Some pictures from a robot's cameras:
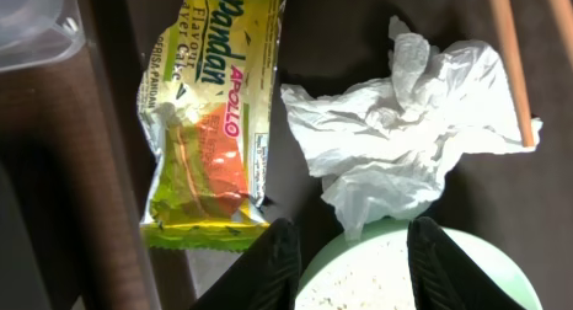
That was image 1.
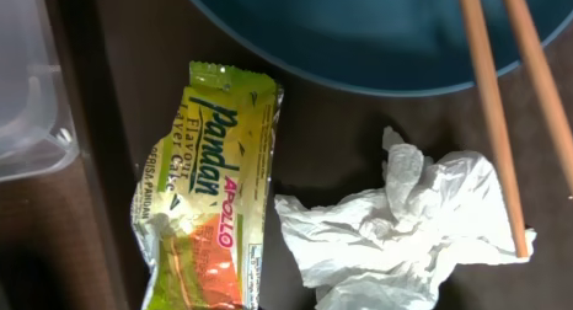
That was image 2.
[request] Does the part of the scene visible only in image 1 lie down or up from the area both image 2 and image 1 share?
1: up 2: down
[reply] 2
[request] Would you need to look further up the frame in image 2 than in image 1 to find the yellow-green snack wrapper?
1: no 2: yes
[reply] 1
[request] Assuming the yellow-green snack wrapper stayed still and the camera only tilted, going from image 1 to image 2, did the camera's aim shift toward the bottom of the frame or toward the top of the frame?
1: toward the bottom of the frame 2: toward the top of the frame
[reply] 2
